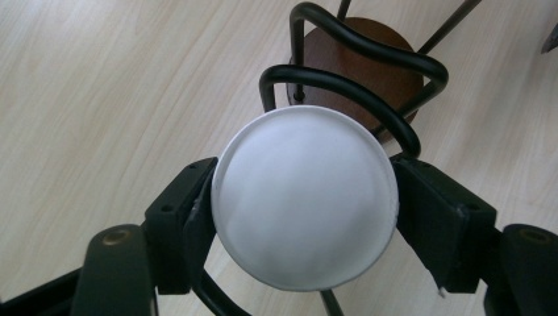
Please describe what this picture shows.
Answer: The picture shows a round white object between two dark gripper jaws, with a curved black wire stand and a brown round piece behind it on a light wood-grain surface.
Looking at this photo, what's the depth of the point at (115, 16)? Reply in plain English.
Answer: About 248 mm.
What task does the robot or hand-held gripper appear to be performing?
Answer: The gripper appears to be holding a round white object near a black wire rack, either placing it there or removing it.
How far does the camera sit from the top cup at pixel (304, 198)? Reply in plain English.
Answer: It's roughly 82 mm from the lens.
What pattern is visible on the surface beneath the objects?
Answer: The surface has a pale, streaked wood-grain pattern.
